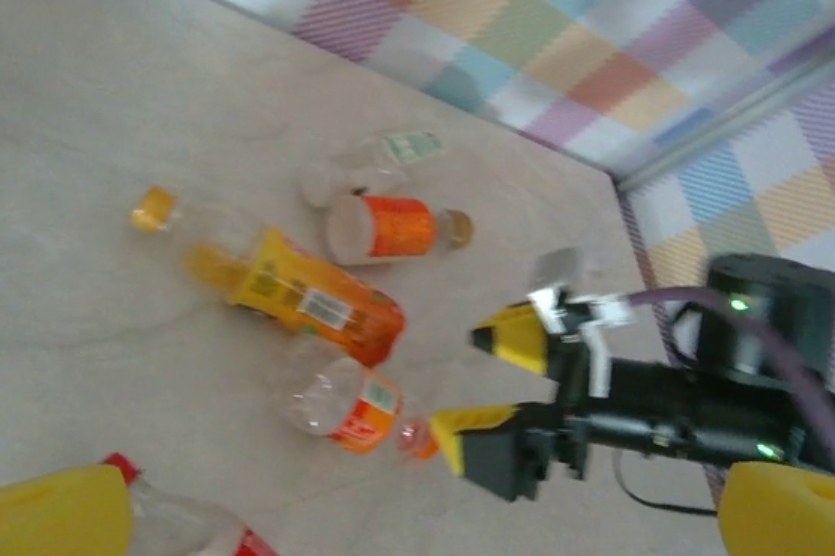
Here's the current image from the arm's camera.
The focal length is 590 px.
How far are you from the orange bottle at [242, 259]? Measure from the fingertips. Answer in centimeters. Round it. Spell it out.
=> Thirty-three centimetres
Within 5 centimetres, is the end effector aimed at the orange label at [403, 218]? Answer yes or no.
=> No
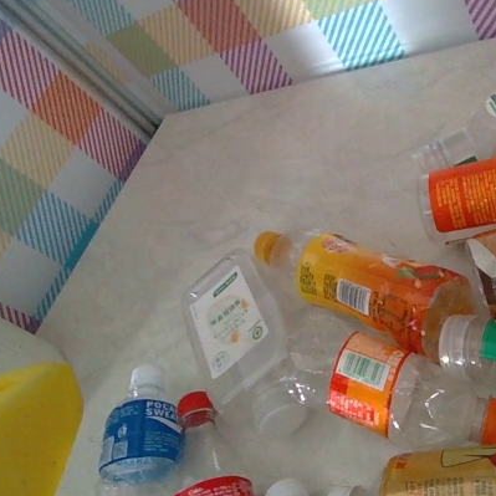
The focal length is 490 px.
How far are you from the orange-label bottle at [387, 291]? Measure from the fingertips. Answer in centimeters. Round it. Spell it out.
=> Twenty-five centimetres
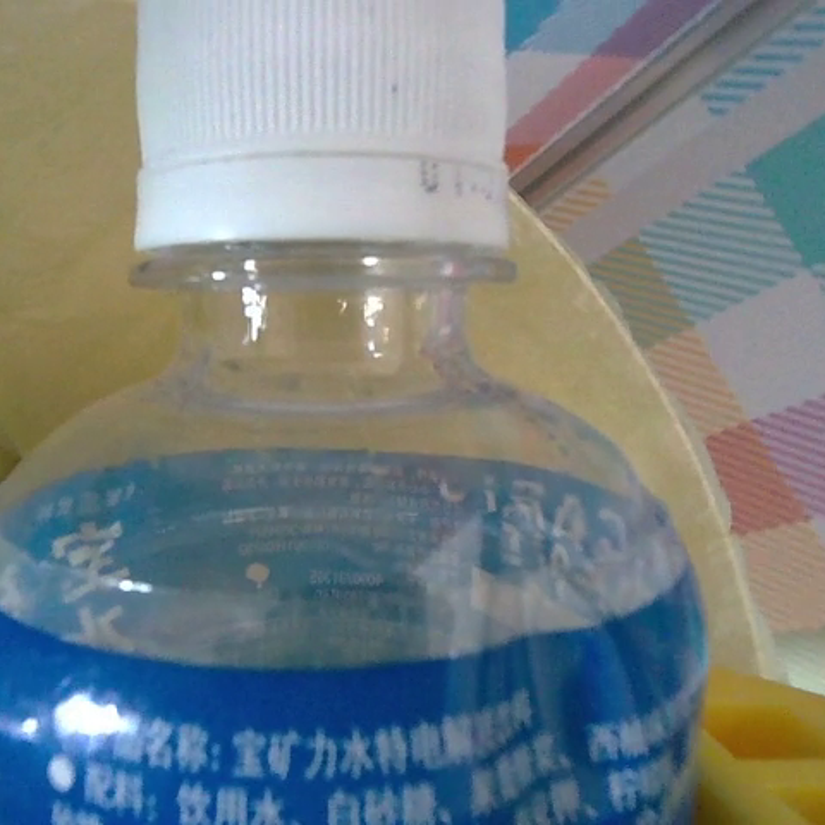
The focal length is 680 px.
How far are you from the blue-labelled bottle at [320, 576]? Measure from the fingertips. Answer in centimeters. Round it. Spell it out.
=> Four centimetres
